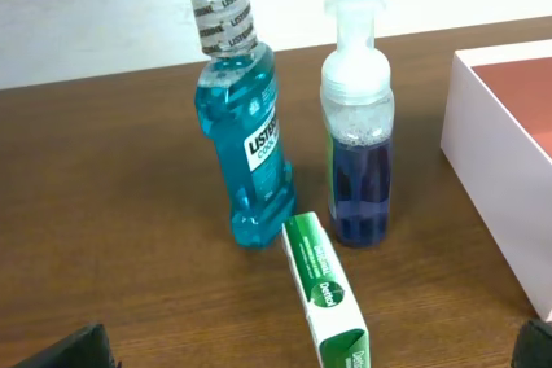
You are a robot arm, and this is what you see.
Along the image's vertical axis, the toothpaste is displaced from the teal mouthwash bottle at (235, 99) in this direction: down.
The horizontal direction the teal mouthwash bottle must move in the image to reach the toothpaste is right.
